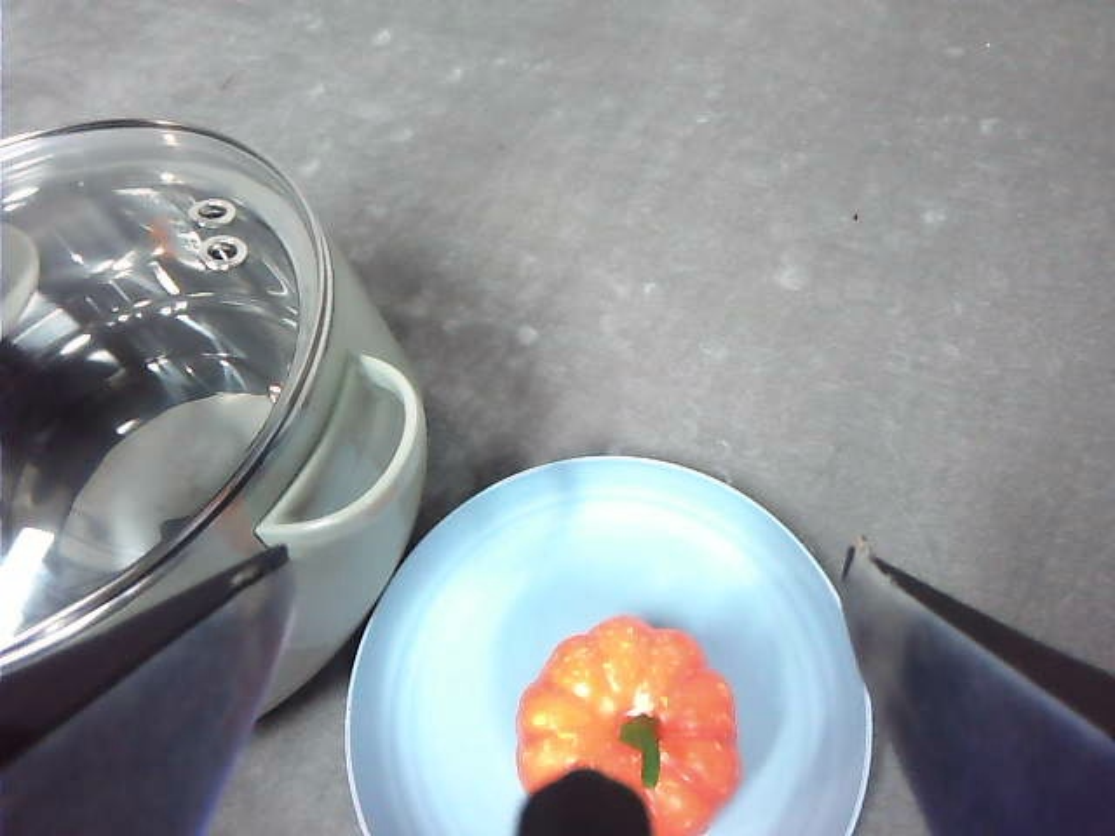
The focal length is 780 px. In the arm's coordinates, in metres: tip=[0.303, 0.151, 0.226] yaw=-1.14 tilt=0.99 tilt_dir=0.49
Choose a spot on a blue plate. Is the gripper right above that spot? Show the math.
Blue plate: at (582, 540)
Going straight down, the gripper lands at: (608, 762)
Offset right in the image ≈ -0.012 m
Offset up in the image ≈ 0.103 m
Image right, in the arm's axes = (cos(yaw), sin(yaw)) = (cos(-1.14), sin(-1.14)) = (0.418, -0.909)
Image up, in the arm's axes = (-sin(yaw), cos(yaw)) = (0.909, 0.418)
Move = offset right × image right + offset up × image up = -0.012 × (0.418, -0.909) + 0.103 × (0.909, 0.418) = (0.089, 0.054) m
Target = tip + move = (0.303, 0.151) + (0.089, 0.054) = (0.392, 0.205) m
Distance to move = √(0.089² + 0.054²) = 0.104 m
Lined up (within 0.02 m)? 0.104 ≥ 0.02, so no
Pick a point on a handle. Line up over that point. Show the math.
Handle: at (338, 523)
Going straight down, the gripper lands at: (608, 762)
Offset right in the image ≈ -0.079 m
Offset up in the image ≈ 0.057 m
Image right, in the arm's axes = (cos(yaw), sin(yaw)) = (cos(-1.14), sin(-1.14)) = (0.418, -0.909)
Image up, in the arm's axes = (-sin(yaw), cos(yaw)) = (0.909, 0.418)
Move = offset right × image right + offset up × image up = -0.079 × (0.418, -0.909) + 0.057 × (0.909, 0.418) = (0.019, 0.096) m
Target = tip + move = (0.303, 0.151) + (0.019, 0.096) = (0.322, 0.247) m
Distance to move = √(0.019² + 0.096²) = 0.098 m
Lined up to begin with (within 0.02 m)? 0.098 ≥ 0.02, so no
